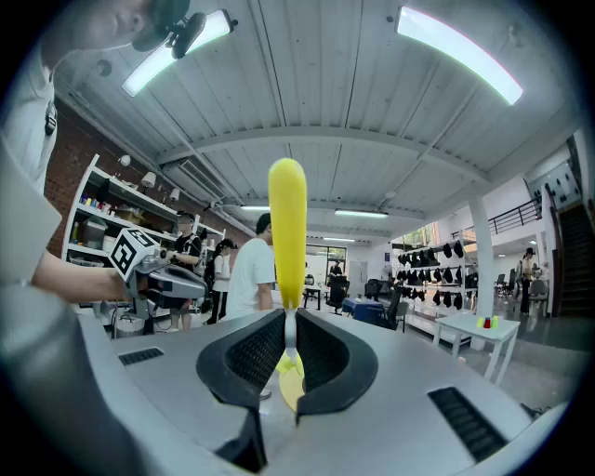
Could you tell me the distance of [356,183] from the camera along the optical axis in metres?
2.484

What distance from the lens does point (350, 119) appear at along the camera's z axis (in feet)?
4.184

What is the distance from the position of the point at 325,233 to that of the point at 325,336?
4788 mm

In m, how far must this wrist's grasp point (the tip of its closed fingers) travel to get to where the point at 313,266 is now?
5.260

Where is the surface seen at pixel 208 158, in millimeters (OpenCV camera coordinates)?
(-1502, -1405, 2038)

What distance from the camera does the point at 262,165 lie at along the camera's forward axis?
2.272 m

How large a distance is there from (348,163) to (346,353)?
2465 millimetres

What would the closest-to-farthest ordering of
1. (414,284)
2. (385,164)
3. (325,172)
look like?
1. (385,164)
2. (325,172)
3. (414,284)

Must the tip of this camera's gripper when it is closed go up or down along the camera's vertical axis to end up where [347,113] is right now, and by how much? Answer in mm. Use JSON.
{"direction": "up", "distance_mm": 1451}

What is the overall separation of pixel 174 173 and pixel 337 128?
8.933 ft

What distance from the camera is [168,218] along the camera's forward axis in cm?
198.7

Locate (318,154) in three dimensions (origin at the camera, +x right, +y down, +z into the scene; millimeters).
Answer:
(357, -1271, 1925)

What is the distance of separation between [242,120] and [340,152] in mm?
1420

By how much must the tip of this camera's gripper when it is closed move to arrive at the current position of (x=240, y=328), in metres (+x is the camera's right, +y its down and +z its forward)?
(-0.024, -0.002, -0.037)

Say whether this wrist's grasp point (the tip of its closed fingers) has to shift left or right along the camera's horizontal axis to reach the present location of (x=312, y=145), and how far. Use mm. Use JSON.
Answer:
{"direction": "right", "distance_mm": 262}

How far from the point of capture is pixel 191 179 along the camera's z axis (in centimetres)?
216.6

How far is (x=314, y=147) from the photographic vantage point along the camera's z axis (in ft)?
5.885

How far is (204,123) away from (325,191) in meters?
2.497

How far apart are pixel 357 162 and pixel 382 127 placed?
0.694 m

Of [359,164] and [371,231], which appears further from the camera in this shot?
[371,231]

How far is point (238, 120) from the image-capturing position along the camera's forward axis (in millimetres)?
1390

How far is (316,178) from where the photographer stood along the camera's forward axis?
8.177ft

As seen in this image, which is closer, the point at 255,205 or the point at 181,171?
the point at 181,171

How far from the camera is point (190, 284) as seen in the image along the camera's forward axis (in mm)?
215

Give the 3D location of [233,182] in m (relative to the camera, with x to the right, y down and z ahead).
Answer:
(-1.330, -1.228, 2.815)

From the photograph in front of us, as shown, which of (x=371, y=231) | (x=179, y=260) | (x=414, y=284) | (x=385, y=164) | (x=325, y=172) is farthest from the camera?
(x=371, y=231)

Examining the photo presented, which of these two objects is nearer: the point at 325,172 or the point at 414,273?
the point at 325,172
